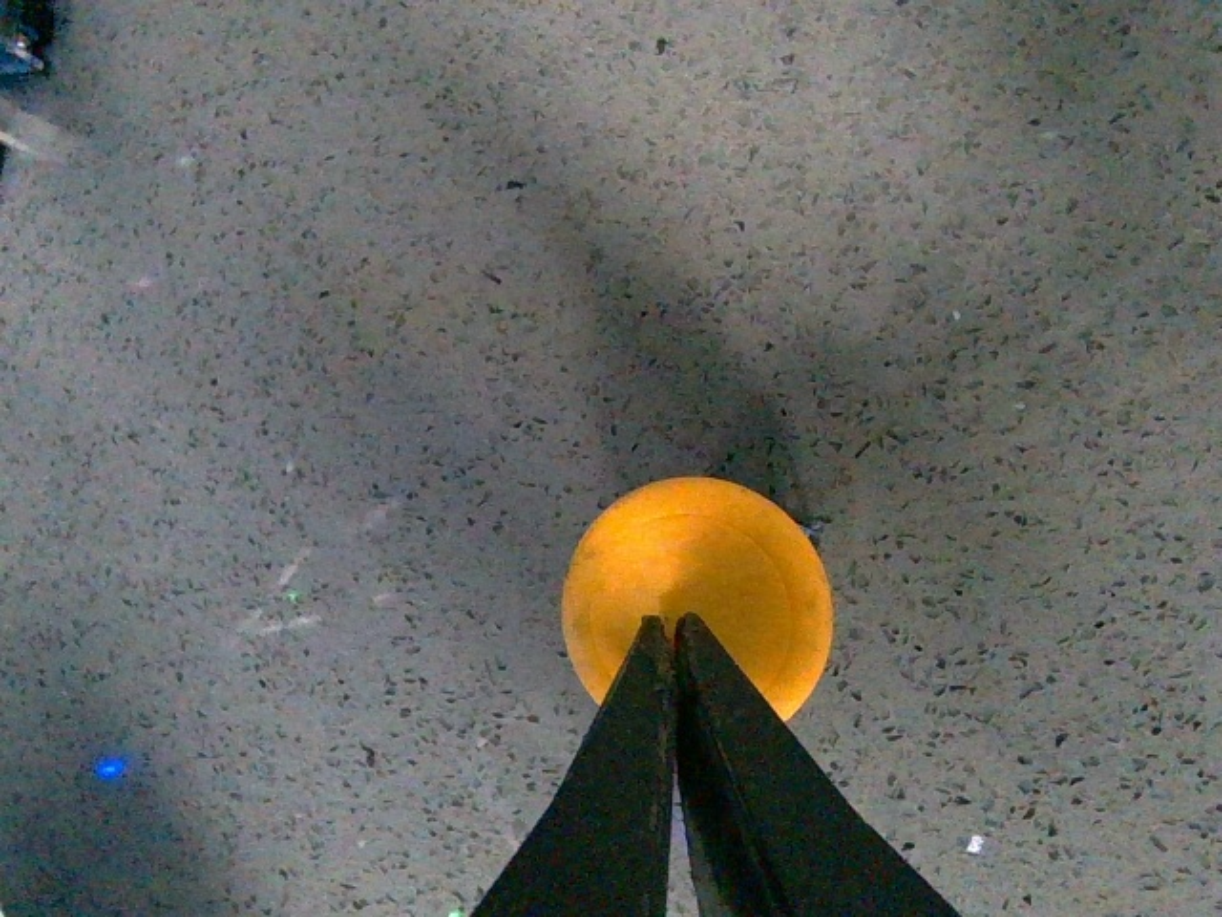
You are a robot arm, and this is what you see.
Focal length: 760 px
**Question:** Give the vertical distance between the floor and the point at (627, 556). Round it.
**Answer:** 7cm

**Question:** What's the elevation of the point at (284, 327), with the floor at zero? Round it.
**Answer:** 0cm

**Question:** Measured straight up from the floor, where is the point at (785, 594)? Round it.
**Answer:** 7cm

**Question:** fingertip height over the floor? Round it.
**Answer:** 8cm

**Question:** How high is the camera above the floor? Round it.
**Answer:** 18cm

